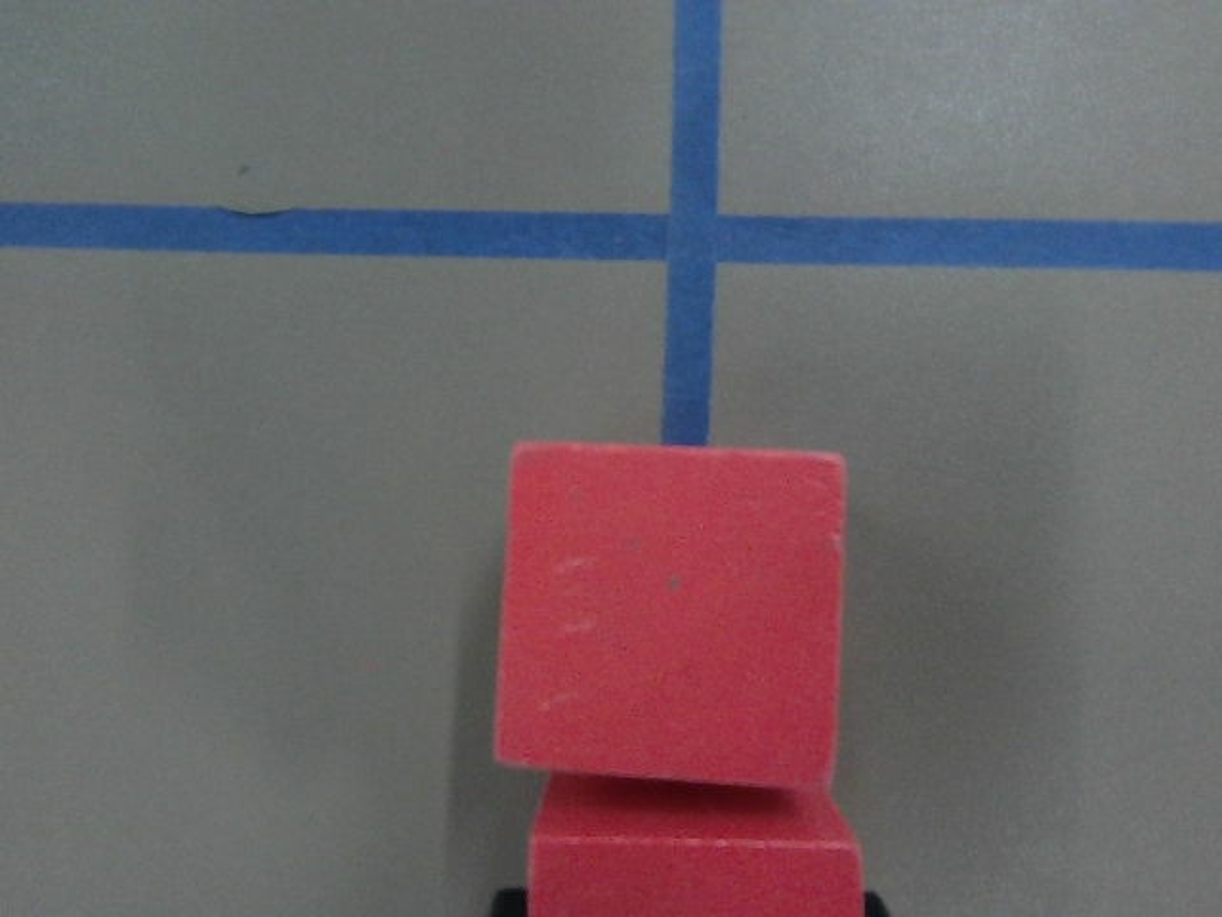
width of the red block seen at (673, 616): 2.0 in
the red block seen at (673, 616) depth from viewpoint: 5.2 in
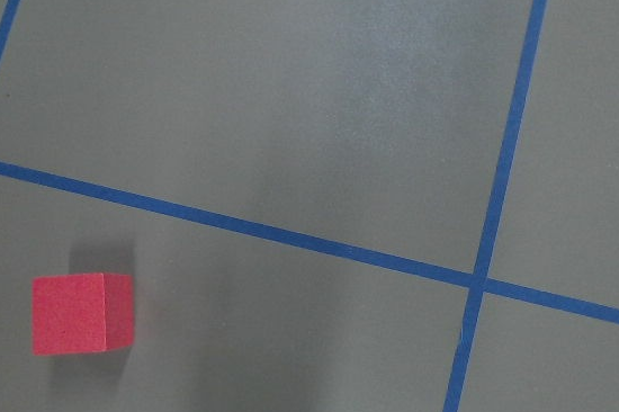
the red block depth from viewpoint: 13.2 in
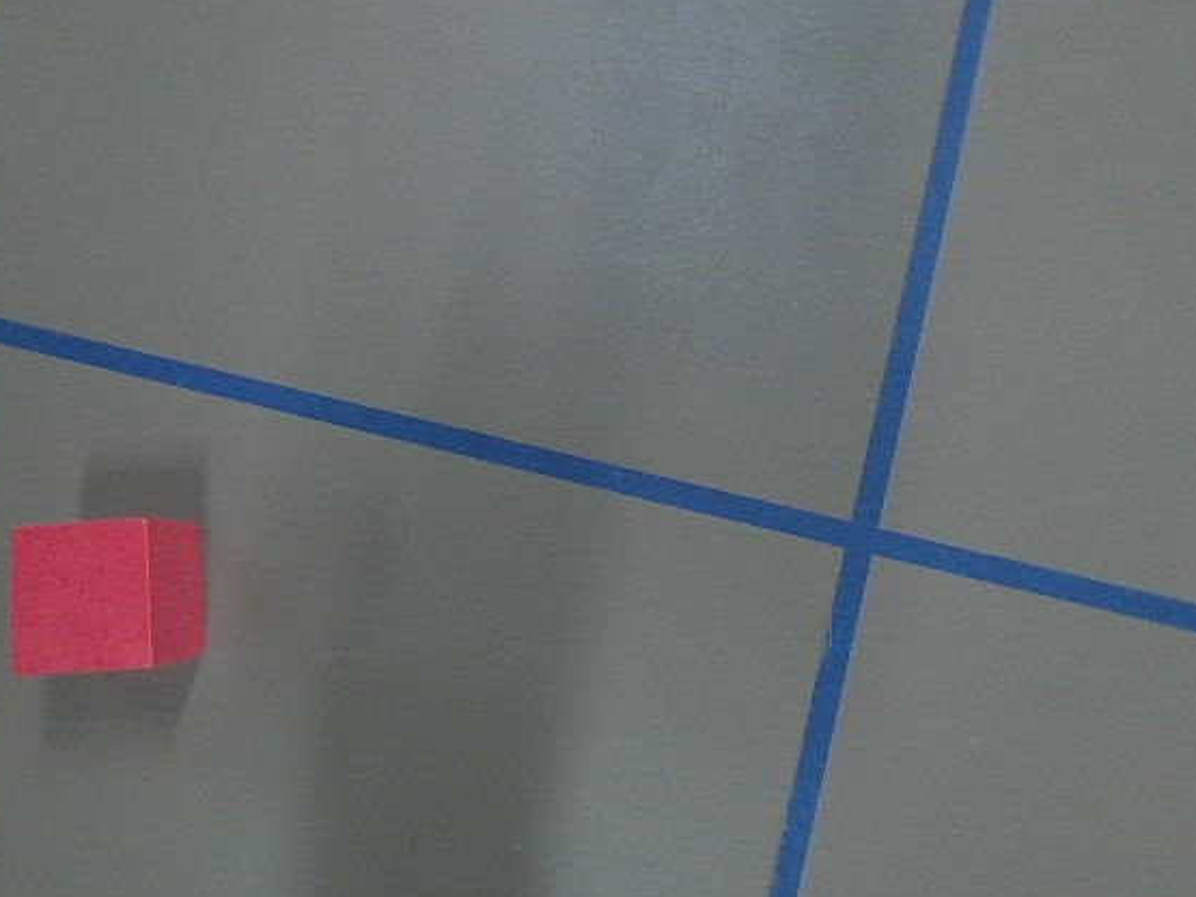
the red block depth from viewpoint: 13.2 in
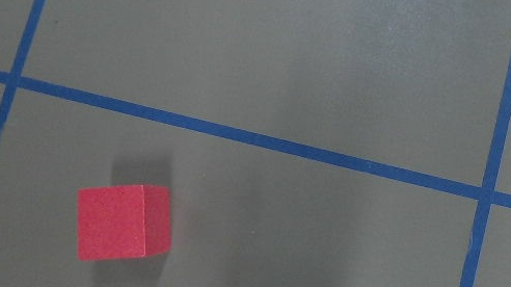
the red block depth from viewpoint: 13.3 in
